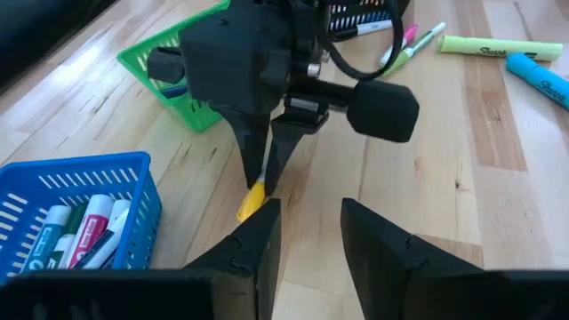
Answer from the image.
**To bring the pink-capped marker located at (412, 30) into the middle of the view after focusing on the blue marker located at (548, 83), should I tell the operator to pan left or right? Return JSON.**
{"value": "left"}

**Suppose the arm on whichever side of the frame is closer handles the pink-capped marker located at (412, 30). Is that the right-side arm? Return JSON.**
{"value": "yes"}

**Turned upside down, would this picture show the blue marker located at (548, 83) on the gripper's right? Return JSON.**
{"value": "no"}

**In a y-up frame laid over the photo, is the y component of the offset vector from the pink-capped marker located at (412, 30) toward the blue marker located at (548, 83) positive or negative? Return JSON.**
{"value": "negative"}

